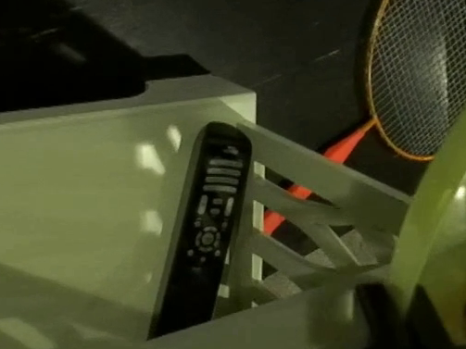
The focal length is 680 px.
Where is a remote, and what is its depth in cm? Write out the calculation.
Pixel: (222, 155)
Endpoints: (178, 228), (232, 241)
Span in the image = √((232 - 178)² + (241 - 228)²) = 56 px
Physical span ≈ 5.3 cm
Distance = focal length × physical span / span in the image = 680 × 5.3 / 56 = 64.4 cm
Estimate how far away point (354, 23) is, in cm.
79.4
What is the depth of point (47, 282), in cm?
61.3
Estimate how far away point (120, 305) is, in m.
0.661
